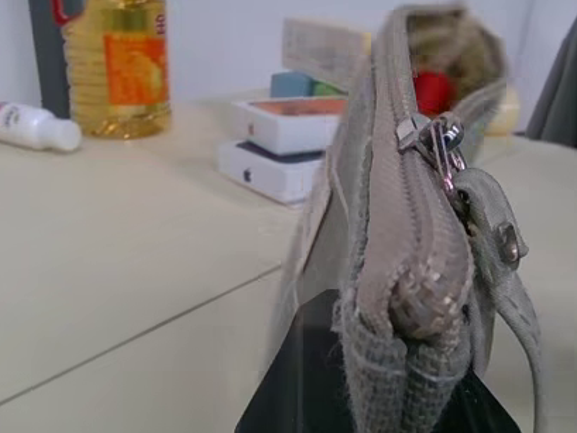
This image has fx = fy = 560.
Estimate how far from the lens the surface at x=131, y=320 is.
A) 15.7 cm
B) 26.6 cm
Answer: B
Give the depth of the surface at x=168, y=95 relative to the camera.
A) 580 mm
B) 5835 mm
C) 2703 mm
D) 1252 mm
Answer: A
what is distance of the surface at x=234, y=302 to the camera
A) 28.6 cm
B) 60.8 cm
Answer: A
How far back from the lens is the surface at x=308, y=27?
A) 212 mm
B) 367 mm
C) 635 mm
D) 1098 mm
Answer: C
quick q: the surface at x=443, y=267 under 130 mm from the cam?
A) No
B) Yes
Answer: B
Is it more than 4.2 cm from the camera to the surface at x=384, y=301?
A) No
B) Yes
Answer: B
